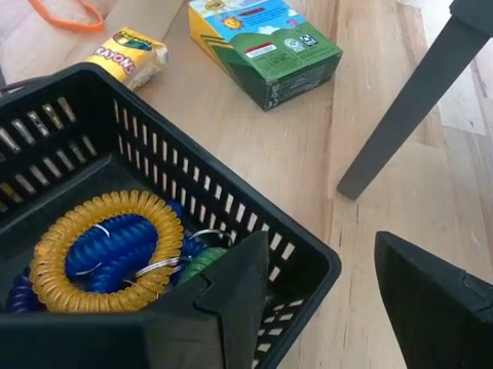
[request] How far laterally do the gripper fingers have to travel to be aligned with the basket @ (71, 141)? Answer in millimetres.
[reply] 127 millimetres left
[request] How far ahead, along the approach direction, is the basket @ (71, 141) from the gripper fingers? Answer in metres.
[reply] Around 0.072 metres
